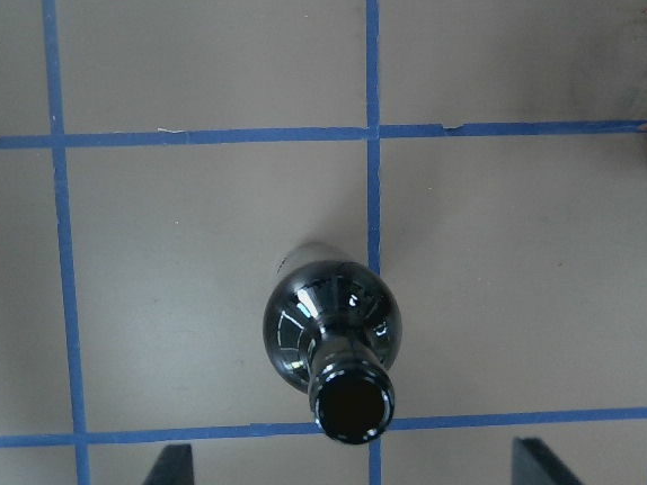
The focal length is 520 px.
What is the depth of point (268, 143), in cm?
40.2
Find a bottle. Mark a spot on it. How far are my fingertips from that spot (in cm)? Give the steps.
Where the fingertips would meet: pixel (349, 452), depth ~ 16.0 cm
Bottle: pixel (331, 322), depth ~ 23.6 cm
Ahead = object depth - fingertip depth = 23.6 - 16.0 = 7.6 cm
Right of the fingertips ~ -0.3 cm
Down from the fingertips ~ -3.0 cm
Distance = sqrt(ahead**2 + right**2 + down**2) = sqrt(7.6**2 + (-0.3)**2 + (-3.0)**2) = 8.2 cm
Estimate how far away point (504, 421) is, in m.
0.44
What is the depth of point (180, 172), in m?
0.40
